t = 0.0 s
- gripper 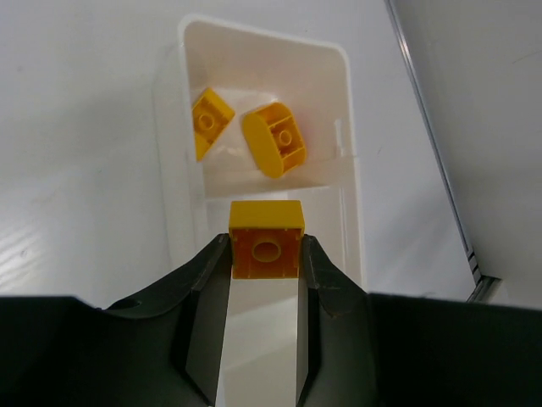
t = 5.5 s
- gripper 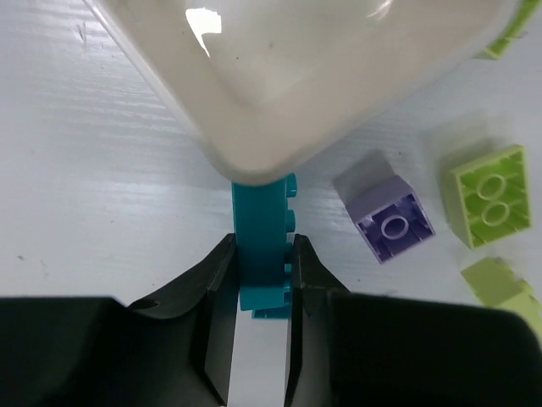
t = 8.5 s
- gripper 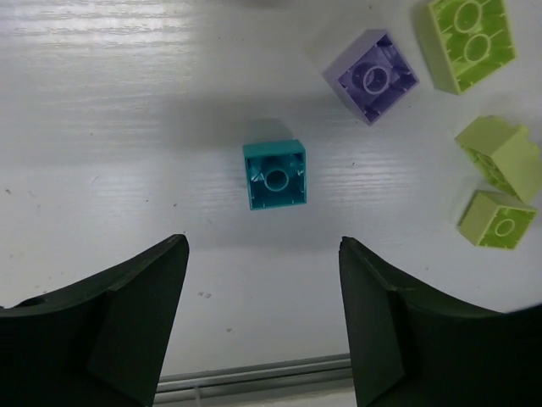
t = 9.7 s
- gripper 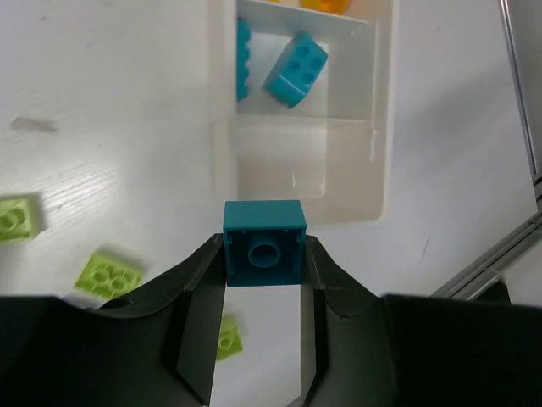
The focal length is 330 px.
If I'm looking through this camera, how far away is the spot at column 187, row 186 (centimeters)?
Approx. 31 cm.
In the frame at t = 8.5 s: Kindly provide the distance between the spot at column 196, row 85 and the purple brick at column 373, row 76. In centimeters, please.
Approx. 9 cm.
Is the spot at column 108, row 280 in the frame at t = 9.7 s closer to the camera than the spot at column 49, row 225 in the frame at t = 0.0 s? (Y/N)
N.
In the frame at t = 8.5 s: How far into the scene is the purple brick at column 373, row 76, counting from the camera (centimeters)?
Approx. 16 cm.
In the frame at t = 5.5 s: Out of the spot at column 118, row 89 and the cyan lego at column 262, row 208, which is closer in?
The cyan lego at column 262, row 208.
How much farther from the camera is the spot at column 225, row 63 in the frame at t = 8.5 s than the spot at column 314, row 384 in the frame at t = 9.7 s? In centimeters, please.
9 cm.
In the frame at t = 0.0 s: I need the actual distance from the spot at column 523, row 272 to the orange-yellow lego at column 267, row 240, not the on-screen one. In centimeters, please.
Approx. 63 cm.
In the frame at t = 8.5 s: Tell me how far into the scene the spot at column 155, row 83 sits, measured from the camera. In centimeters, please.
Approx. 17 cm.
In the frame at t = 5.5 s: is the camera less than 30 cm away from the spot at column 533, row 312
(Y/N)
Y.
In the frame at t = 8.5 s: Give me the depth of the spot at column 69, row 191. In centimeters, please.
Approx. 19 cm.
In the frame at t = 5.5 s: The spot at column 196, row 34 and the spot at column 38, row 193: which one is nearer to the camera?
The spot at column 196, row 34.
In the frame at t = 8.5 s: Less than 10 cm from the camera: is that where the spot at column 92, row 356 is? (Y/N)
Y.
